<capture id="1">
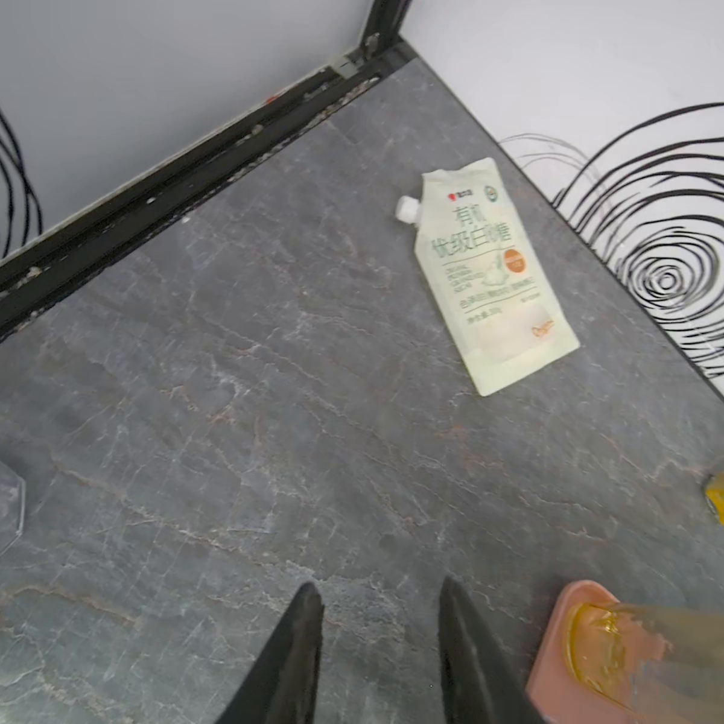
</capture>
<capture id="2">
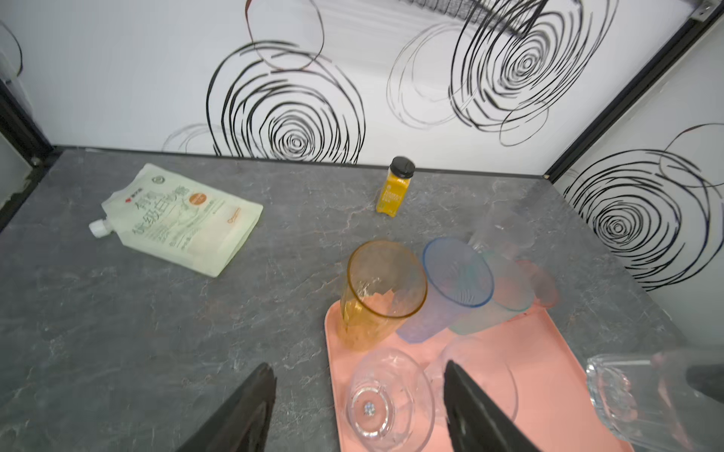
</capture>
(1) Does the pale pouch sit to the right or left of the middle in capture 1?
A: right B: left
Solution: A
